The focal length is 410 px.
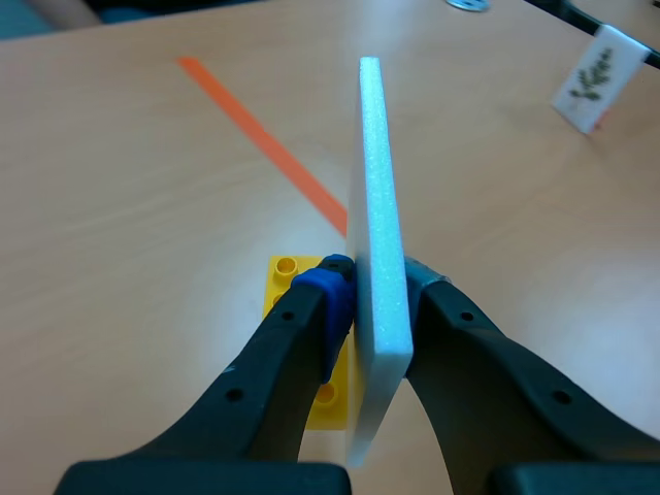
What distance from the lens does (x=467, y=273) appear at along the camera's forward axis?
0.945 feet

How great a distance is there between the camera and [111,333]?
0.751 ft

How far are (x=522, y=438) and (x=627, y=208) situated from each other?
0.376 metres

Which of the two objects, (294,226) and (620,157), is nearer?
(294,226)

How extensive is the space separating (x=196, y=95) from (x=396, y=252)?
339 millimetres

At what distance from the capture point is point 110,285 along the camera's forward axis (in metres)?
0.245

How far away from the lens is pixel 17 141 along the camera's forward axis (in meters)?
0.301

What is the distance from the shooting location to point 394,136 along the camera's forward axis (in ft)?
1.197

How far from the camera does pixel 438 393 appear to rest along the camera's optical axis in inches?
3.70

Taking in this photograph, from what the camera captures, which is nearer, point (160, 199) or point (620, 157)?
point (160, 199)

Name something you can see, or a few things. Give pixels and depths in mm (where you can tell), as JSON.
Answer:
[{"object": "many-leaflet sprig", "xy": [591, 87], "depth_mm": 411}, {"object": "card", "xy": [375, 205], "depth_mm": 91}, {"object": "yellow brick", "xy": [282, 275]}]

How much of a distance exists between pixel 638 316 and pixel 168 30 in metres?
0.493

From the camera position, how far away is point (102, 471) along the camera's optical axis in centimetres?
4.7

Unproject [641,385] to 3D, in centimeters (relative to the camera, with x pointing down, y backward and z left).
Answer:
(8.3, -25.6, -19.7)

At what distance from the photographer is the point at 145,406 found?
20.9 cm

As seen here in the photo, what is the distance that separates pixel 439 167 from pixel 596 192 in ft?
0.480

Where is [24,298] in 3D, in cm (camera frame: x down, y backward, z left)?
(2.5, -23.3, 18.0)

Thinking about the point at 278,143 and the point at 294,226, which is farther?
the point at 278,143
